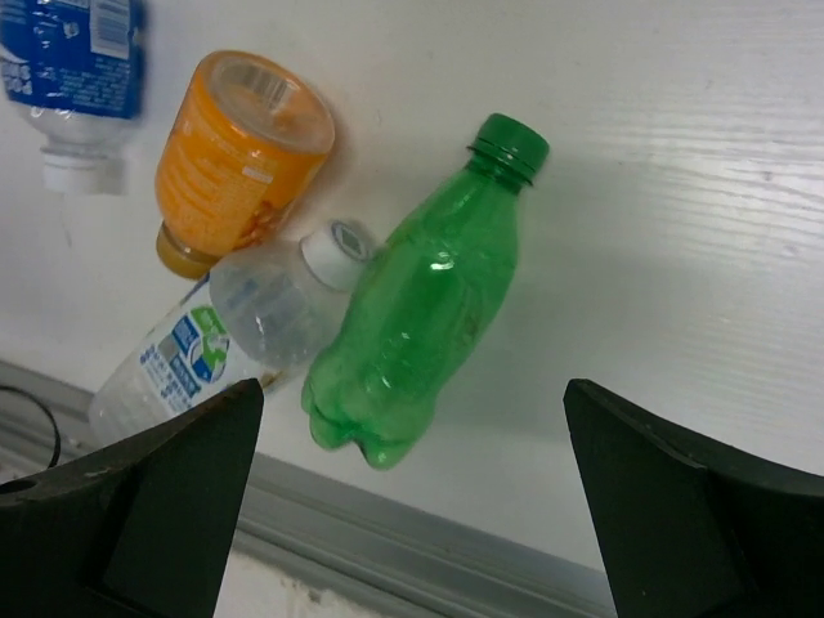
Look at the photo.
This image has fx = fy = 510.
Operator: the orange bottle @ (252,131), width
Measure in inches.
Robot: Probably around 2.4 inches.
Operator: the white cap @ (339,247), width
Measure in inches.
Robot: Probably around 1.1 inches.
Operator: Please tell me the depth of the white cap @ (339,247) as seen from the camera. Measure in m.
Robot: Somewhere near 0.222 metres.
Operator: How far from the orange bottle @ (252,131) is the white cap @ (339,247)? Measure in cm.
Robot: Estimated: 5.8 centimetres.
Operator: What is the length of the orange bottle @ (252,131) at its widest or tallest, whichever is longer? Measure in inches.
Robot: 4.5 inches or so.
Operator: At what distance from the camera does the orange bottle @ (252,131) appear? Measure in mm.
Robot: 199 millimetres from the camera.
